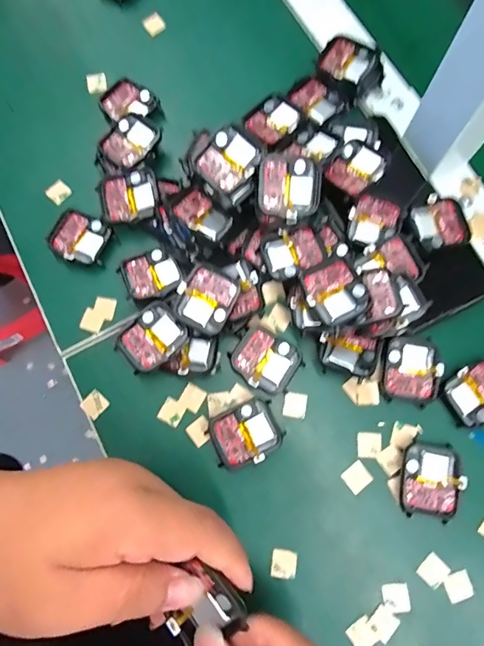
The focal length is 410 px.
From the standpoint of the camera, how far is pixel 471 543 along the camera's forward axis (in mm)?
263

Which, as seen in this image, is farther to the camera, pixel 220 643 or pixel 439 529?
pixel 439 529

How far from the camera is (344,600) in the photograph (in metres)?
0.258

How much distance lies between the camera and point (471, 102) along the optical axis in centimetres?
24.4

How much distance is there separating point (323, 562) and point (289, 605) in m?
0.033

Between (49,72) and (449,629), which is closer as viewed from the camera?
(449,629)

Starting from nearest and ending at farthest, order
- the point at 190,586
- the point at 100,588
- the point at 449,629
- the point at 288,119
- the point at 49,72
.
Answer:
the point at 100,588 → the point at 190,586 → the point at 449,629 → the point at 288,119 → the point at 49,72

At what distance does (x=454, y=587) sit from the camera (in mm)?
257

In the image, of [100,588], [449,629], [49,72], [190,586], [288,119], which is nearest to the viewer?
[100,588]

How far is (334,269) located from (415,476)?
14.5 centimetres

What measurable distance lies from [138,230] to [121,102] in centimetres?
11.3

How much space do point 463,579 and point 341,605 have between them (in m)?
0.078

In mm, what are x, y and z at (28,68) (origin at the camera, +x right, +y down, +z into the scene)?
(-213, -253, 413)

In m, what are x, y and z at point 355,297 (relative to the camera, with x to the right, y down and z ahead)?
(0.072, -0.016, 0.261)

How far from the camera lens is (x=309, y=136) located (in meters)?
0.298

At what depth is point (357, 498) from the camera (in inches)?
10.65

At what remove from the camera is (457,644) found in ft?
0.824

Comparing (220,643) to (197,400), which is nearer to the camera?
(220,643)

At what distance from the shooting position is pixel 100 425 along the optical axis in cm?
28.9

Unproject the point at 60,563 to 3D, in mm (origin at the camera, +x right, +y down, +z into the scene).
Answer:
(-77, 102, 177)

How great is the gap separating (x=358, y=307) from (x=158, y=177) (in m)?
0.178

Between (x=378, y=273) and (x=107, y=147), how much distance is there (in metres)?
0.225

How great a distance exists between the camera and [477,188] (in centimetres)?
31.4
